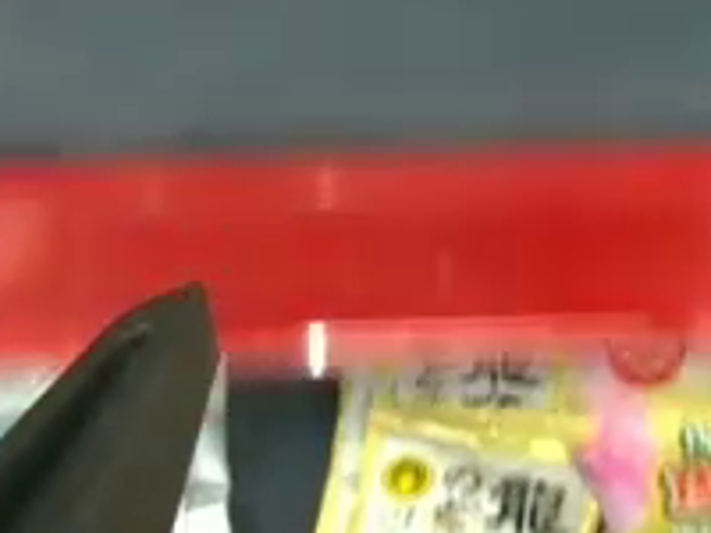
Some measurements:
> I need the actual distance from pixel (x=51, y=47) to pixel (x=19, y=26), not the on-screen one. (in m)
0.011
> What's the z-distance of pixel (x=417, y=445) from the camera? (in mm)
625
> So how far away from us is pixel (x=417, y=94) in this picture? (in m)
0.230
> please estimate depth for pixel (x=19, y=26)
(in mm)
264
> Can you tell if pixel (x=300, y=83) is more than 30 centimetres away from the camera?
nope
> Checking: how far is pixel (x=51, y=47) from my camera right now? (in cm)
25.7
